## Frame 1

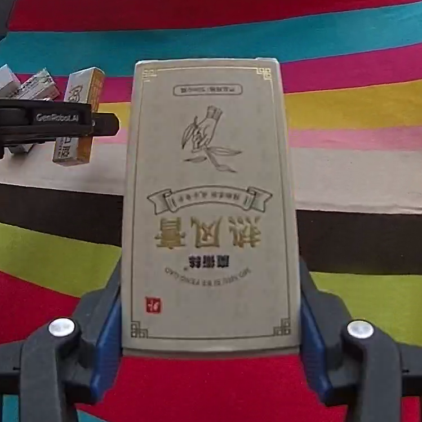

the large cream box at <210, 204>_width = 5.1 centimeters.
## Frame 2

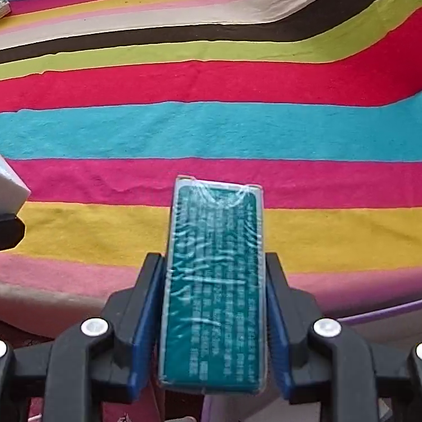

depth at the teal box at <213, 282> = 9.5 centimeters.
